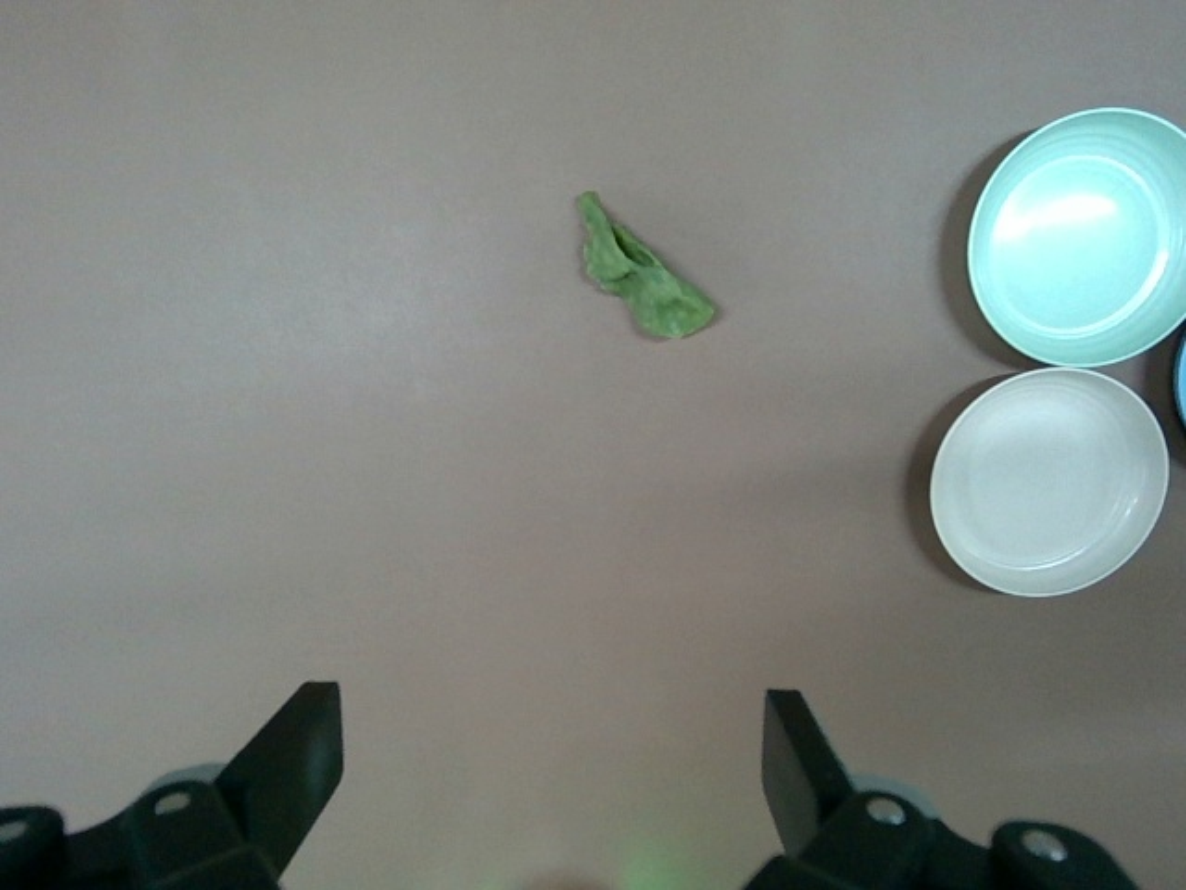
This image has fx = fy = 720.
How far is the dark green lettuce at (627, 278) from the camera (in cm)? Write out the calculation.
Physical size ≈ 4.7 cm
Opposite edges: (613, 294), (652, 252)
Apparent size = √((652 − 613)² + (294 − 252)²) = 57 px
Depth = focal length × physical size ÷ apparent size = 720 × 4.7 ÷ 57 = 59.4 cm
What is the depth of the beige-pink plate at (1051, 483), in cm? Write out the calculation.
Physical size ≈ 19.6 cm
Opposite edges: (1049, 369), (1049, 596)
Apparent size = 596 − 369 = 227 px
Depth = focal length × physical size ÷ apparent size = 720 × 19.6 ÷ 227 = 62.2 cm
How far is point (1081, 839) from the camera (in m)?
0.097
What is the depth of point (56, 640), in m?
0.664
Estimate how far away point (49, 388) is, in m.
0.621
